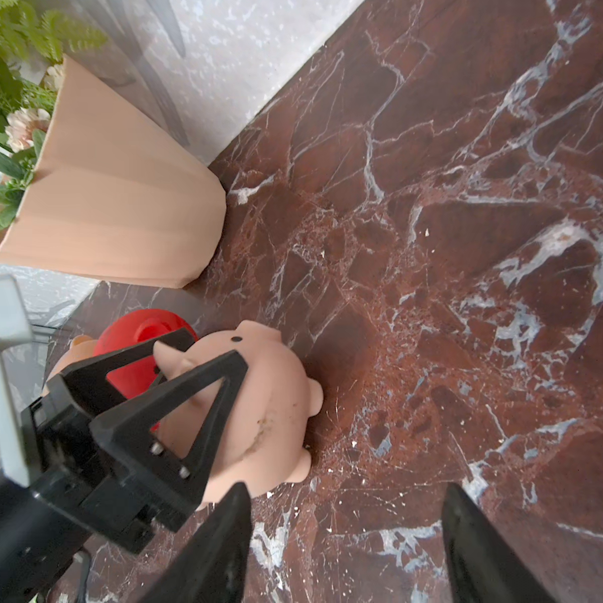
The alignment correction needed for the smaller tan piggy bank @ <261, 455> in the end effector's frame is 2.1 in to the left and 3.6 in down.
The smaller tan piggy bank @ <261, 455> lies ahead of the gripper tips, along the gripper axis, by 3.6 in.
